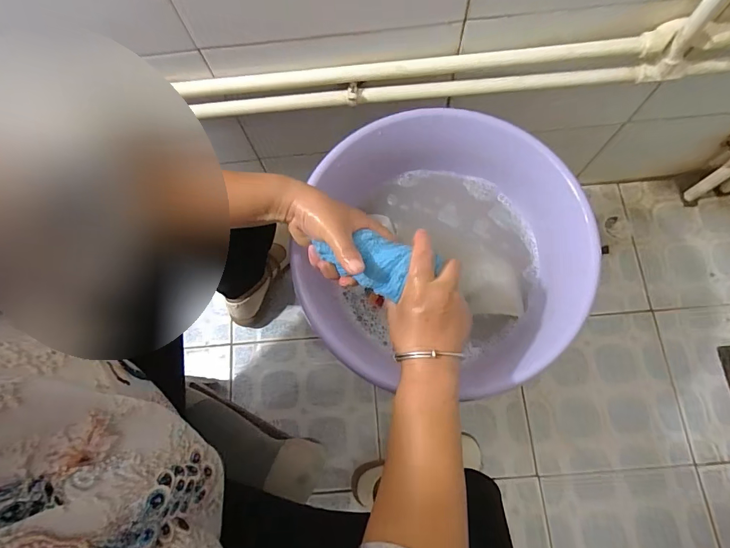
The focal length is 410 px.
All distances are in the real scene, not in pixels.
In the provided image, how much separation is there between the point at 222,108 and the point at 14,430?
18.99 inches

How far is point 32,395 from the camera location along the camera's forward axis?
231 millimetres

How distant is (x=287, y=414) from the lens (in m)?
0.843

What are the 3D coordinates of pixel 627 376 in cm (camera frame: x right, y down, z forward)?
(53.9, 21.1, 83.7)

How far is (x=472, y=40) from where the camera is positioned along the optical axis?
1.734 ft

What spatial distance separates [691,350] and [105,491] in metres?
1.039

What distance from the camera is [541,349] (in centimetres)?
46.6

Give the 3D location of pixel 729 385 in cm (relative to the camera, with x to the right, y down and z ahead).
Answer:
(73.5, 22.4, 82.2)

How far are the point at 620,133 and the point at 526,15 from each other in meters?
0.382

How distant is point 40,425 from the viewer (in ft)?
0.766

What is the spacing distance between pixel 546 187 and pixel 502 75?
164 mm

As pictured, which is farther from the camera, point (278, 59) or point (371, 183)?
point (371, 183)

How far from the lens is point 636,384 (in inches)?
32.60

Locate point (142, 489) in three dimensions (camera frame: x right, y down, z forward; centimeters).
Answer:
(-13.7, 13.3, 25.2)

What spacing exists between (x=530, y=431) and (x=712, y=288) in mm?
503

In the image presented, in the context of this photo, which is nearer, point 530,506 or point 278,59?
point 278,59

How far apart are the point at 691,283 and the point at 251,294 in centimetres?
93.4

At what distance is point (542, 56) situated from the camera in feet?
1.746

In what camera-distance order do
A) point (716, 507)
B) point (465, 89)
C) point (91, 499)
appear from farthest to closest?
point (716, 507) → point (465, 89) → point (91, 499)

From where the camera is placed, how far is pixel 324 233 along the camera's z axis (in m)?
0.404

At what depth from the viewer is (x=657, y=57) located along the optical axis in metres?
0.531

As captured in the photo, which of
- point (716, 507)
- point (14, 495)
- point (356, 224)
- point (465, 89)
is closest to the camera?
point (14, 495)

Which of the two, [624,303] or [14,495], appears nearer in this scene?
[14,495]
